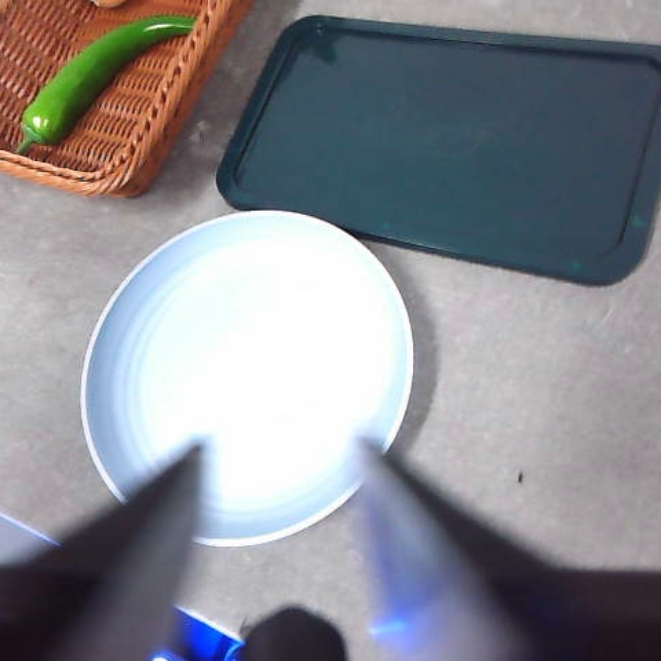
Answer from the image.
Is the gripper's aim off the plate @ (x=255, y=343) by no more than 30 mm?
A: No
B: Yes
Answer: A
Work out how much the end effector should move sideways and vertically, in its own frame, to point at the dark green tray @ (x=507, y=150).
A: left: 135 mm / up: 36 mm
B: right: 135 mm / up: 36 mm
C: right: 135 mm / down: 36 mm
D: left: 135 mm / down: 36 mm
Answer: B
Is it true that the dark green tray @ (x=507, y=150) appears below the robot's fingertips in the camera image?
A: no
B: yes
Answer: A
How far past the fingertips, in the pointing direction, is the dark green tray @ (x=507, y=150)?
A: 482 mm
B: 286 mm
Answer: B
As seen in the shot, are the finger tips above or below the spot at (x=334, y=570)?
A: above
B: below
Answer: A
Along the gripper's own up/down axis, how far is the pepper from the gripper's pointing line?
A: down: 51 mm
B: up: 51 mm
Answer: B
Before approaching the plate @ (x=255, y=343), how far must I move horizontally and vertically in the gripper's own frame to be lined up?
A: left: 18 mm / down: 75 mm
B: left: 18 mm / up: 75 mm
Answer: A
